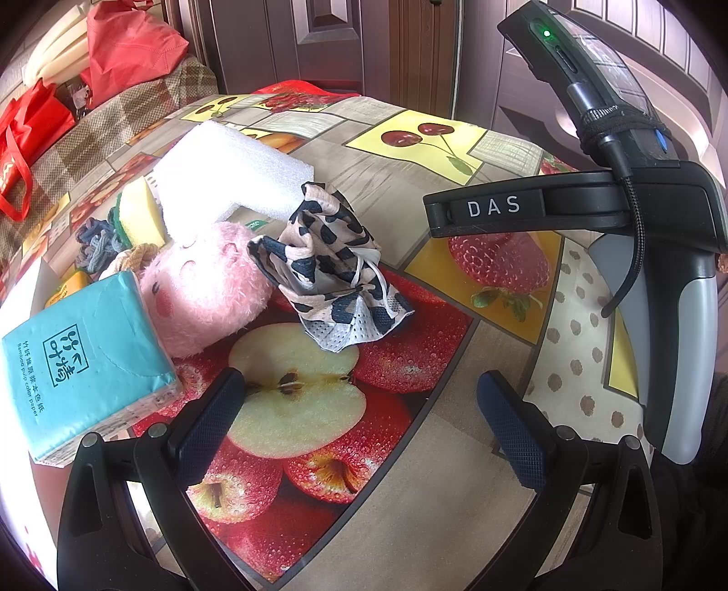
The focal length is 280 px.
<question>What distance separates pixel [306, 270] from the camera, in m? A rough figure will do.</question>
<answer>0.09 metres, roughly.</answer>
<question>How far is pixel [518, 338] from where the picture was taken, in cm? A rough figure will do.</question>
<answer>It's 12 centimetres away.</answer>
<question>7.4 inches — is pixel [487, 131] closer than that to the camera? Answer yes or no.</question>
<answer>no</answer>
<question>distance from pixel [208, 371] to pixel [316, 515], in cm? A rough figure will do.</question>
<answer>That's roughly 8 centimetres.</answer>
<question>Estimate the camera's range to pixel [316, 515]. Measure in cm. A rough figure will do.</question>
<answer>Looks like 8 centimetres.</answer>
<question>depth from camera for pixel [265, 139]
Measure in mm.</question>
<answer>Roughly 256 millimetres.</answer>
